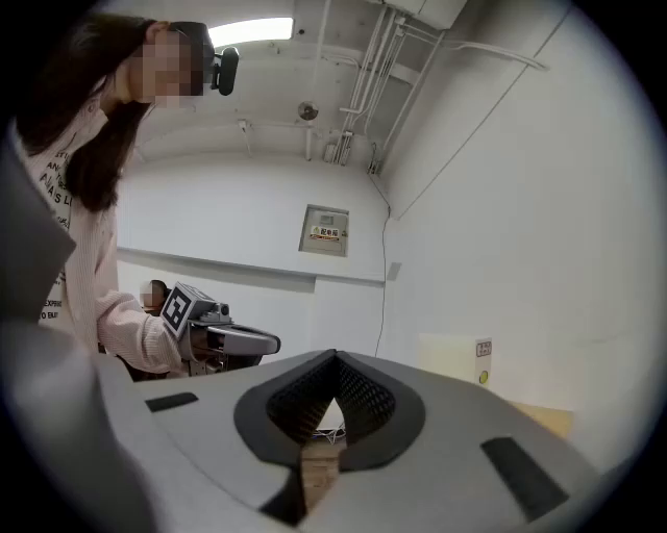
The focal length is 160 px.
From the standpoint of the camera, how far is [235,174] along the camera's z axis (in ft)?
5.68

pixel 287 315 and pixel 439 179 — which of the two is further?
pixel 287 315

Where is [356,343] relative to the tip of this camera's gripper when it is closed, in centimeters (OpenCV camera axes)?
(21.9, 66.0, 124.1)

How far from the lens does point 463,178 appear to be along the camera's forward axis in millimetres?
785

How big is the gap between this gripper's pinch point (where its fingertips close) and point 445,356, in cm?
42.7

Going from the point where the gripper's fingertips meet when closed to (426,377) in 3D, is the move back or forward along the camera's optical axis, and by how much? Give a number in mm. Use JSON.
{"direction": "back", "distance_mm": 36}

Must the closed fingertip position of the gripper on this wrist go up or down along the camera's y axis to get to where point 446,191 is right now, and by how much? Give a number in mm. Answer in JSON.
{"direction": "up", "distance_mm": 600}

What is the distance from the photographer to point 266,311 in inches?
54.84

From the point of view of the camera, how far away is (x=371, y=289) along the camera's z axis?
5.029ft

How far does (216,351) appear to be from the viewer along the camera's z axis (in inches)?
6.61

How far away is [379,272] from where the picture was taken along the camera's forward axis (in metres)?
1.57

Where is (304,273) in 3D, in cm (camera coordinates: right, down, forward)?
(-27.4, 7.5, 146.9)

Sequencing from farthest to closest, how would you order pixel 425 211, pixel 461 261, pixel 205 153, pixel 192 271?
pixel 205 153 → pixel 192 271 → pixel 425 211 → pixel 461 261

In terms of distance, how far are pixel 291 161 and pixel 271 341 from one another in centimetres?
239.7

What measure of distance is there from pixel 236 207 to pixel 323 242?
1.09 meters

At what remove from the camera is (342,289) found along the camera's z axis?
4.863 feet

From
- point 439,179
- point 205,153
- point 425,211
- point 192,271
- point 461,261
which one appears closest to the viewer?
point 461,261

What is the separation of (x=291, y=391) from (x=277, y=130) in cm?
250.8

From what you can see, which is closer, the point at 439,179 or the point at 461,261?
the point at 461,261

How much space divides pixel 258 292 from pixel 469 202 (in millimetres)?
1827

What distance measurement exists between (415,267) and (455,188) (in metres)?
0.69

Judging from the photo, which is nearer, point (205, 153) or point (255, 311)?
point (255, 311)

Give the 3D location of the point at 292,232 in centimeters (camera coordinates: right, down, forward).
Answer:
(-42.8, -33.8, 157.2)

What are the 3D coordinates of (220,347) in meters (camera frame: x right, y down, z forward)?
(-0.150, 0.109, 0.168)

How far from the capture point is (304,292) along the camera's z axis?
1516mm

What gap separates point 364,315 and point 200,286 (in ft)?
5.56

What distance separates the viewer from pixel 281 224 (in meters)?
1.59
